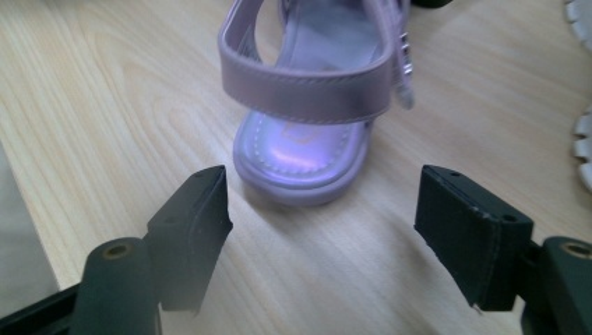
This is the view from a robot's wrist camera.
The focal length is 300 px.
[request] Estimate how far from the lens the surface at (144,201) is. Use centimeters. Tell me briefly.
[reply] Measured from the camera, the surface at (144,201) is 12.7 centimeters away.
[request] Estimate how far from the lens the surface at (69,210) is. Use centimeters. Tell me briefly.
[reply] The range from the camera to the surface at (69,210) is 12.7 centimeters.
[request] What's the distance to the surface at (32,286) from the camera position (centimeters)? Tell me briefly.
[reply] Measured from the camera, the surface at (32,286) is 11.5 centimeters away.
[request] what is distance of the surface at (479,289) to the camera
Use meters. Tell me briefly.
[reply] The distance between the lens and the surface at (479,289) is 0.069 meters.
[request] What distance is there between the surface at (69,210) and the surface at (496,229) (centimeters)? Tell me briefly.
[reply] Going straight from the surface at (69,210) to the surface at (496,229) covers 15.2 centimeters.
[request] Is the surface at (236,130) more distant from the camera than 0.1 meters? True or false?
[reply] true
